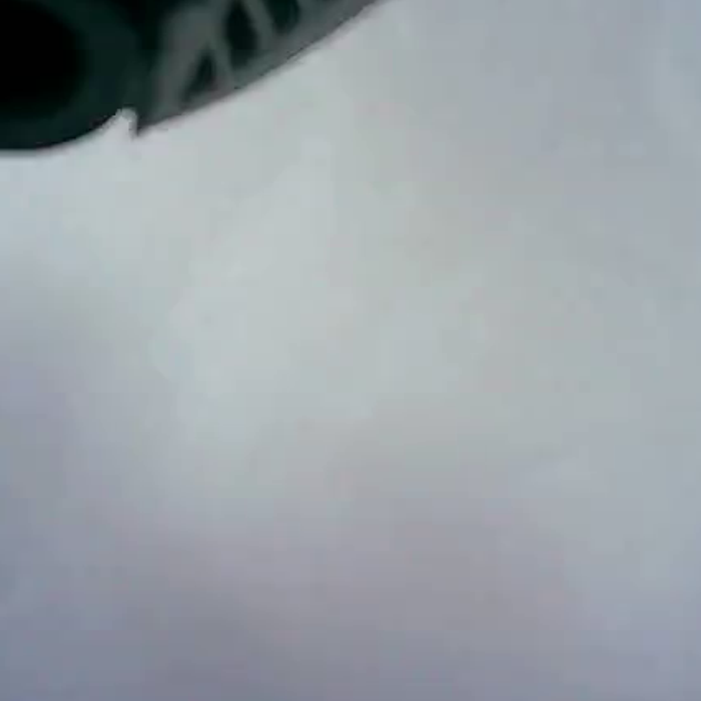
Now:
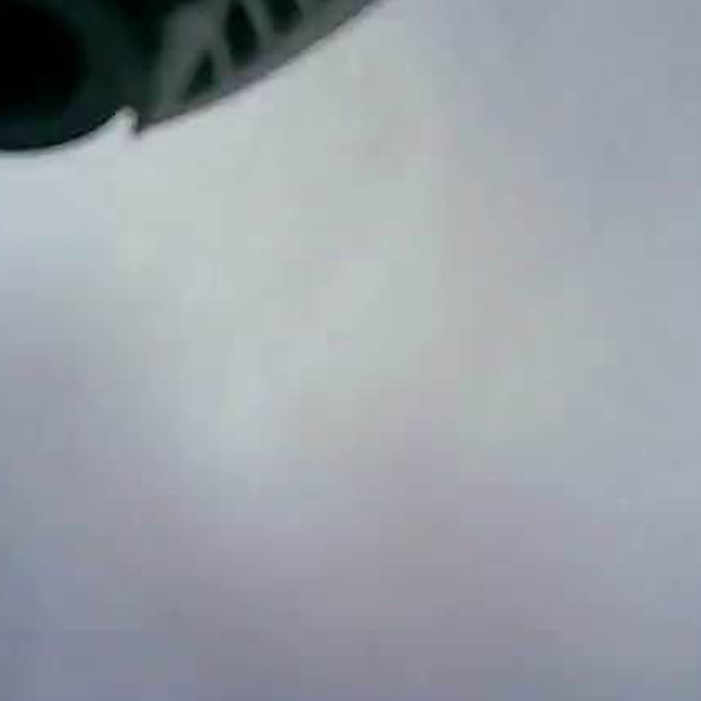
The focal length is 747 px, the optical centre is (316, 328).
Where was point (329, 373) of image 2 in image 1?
[368, 385]
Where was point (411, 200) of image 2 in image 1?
[464, 219]
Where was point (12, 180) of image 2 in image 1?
[68, 181]
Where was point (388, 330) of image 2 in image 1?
[430, 346]
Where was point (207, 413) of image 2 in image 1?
[243, 419]
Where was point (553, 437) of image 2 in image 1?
[584, 457]
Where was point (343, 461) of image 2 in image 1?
[375, 472]
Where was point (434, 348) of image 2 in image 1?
[474, 365]
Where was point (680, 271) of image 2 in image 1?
out of view
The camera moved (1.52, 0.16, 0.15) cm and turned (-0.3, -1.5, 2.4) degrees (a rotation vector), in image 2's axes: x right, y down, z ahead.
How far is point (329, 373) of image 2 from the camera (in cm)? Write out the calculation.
Match in image 1: (368, 385)
Lens distortion: small
Without the rotation = (368, 385) rotated by (0.3, 1.5, -2.4) degrees = (390, 379)
Parallax in x = 390 - 329 = 61 px
Pixels from centre = 390 - 316 = 74 px
Depth = (focal length * move right - pixels from centre * move ahead) / parallax = (747 * 1.52 - 74 * 0.15) / 61 = (1135.44 - 11.1) / 61 = 1124.34 / 61 = 18.4 cm
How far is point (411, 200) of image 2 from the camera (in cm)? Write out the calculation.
Match in image 1: (464, 219)
Lens distortion: small
Without the rotation = (464, 219) rotated by (0.3, 1.5, -2.4) degrees = (480, 208)
Parallax in x = 480 - 411 = 69 px
Pixels from centre = 480 - 316 = 164 px
Depth = (focal length * move right - pixels from centre * move ahead) / parallax = (747 * 1.52 - 164 * 0.15) / 69 = (1135.44 - 24.6) / 69 = 1110.84 / 69 = 16.1 cm
